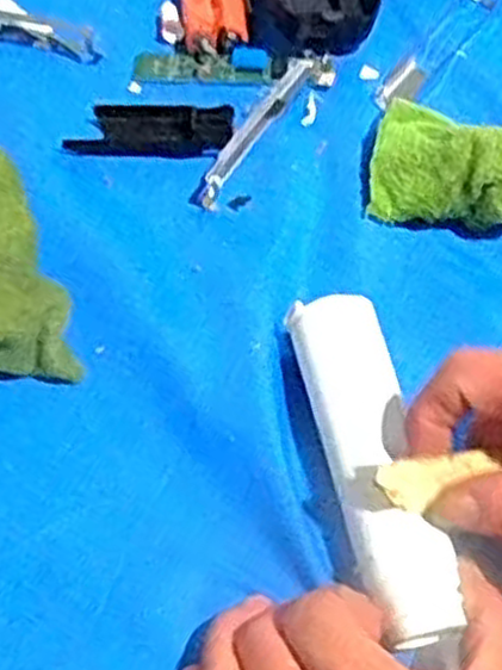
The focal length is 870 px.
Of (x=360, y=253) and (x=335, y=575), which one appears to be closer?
(x=335, y=575)

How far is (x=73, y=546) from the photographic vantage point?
0.34m

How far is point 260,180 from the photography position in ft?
1.38

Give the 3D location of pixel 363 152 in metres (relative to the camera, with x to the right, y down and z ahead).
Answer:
(0.053, -0.082, 0.417)

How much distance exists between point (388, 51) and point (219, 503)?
0.25 metres

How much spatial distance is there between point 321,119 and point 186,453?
7.18 inches

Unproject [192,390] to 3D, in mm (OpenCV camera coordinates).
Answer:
(-23, 23, 358)

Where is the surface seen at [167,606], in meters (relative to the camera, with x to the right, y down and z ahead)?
(-0.032, 0.102, 0.324)

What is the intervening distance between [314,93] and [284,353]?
0.15m

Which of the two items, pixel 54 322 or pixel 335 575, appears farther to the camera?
pixel 54 322

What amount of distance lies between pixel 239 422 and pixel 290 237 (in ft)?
0.31

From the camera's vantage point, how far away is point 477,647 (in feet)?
0.92

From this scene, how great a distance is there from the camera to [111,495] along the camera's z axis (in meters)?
0.35

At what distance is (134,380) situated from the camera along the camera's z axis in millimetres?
365

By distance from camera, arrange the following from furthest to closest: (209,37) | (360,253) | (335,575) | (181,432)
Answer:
(209,37), (360,253), (181,432), (335,575)

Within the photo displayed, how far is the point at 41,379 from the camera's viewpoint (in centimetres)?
37.2

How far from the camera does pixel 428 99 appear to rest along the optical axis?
442 mm

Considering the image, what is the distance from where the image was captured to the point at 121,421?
36.0 cm

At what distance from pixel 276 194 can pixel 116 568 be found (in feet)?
0.60

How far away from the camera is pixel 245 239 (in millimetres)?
400

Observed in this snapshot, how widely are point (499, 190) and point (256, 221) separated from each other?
107mm

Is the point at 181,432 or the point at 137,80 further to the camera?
the point at 137,80

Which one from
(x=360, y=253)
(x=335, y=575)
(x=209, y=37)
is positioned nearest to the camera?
(x=335, y=575)
